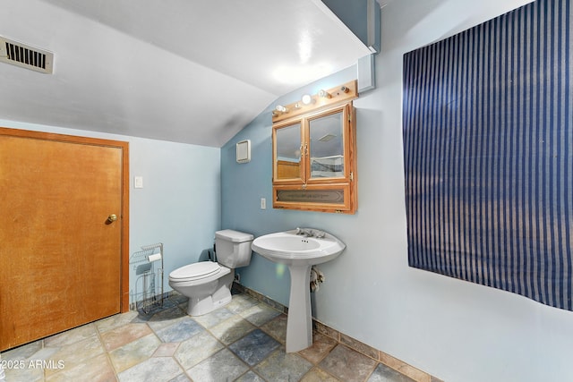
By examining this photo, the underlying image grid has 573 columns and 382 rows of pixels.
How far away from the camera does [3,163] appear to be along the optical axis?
1.64 m

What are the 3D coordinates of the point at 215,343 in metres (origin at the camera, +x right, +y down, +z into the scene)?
(-0.55, 1.17, 1.72)

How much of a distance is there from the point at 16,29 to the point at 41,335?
7.03 feet

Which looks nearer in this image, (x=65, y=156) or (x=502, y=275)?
(x=502, y=275)

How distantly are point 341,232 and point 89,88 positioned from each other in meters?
2.11

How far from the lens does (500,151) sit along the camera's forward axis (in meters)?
1.02

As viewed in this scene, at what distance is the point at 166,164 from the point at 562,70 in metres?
2.86

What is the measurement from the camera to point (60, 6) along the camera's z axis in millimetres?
1114

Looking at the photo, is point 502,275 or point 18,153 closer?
point 502,275

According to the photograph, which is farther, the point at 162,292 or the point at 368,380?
the point at 162,292

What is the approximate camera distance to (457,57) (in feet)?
3.73

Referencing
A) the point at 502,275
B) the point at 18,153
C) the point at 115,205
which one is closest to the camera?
the point at 502,275

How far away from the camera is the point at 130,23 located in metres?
1.24

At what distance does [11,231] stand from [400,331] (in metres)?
2.85

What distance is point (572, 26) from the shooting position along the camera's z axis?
0.87 meters

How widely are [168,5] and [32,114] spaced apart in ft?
4.74

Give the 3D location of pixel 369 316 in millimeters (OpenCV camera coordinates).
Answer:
(580, 878, 1576)

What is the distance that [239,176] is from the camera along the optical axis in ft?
8.56

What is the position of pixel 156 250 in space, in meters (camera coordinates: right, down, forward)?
(-1.38, 0.63, 2.38)

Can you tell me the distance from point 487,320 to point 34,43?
2836mm

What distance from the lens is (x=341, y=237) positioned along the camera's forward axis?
171cm

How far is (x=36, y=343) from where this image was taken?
5.69 ft

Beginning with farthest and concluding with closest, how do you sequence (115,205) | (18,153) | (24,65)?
(115,205)
(18,153)
(24,65)
